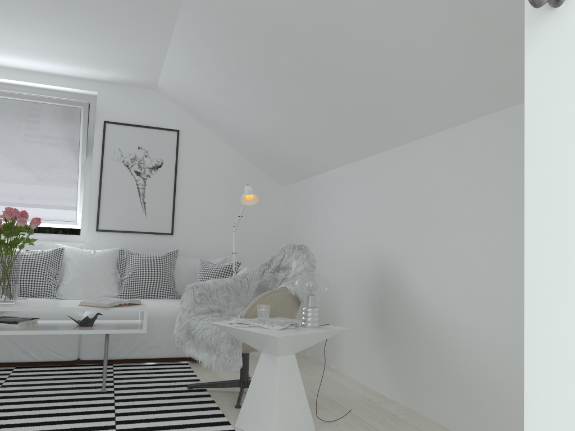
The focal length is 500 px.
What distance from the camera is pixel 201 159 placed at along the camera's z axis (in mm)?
5125

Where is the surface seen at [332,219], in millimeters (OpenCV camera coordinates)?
(374, 35, 4174)

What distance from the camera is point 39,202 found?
196 inches

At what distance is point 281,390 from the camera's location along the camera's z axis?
2.43 metres

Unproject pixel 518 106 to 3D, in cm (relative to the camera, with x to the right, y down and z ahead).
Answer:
(108, -51, 232)

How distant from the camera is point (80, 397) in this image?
2.91 meters

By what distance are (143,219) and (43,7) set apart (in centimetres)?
211

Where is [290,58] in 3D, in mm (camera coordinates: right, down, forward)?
(16, -975, 3081)

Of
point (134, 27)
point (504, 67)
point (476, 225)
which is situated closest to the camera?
point (504, 67)

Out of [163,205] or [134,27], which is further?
[163,205]

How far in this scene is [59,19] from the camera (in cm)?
355

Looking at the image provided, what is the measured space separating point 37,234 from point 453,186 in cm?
385

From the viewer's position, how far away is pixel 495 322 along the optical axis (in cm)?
236

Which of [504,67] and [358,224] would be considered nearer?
[504,67]

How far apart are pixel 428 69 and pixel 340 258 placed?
6.14ft

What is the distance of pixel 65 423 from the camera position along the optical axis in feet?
8.11

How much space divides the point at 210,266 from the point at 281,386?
6.66ft

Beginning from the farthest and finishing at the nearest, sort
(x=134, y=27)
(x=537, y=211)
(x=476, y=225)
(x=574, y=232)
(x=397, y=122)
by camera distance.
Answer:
1. (x=134, y=27)
2. (x=397, y=122)
3. (x=476, y=225)
4. (x=537, y=211)
5. (x=574, y=232)

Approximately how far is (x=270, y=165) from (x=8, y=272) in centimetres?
265

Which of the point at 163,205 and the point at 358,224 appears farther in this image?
the point at 163,205

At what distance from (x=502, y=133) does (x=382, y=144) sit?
1052 mm

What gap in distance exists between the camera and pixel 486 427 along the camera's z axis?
2373mm

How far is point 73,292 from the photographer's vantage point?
161 inches
